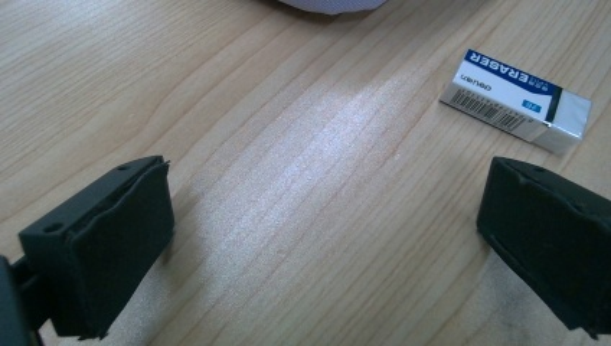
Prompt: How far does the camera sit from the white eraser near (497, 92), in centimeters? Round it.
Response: 10 centimeters

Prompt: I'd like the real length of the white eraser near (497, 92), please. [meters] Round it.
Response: 0.04 meters

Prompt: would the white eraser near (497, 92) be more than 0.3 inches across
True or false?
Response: True

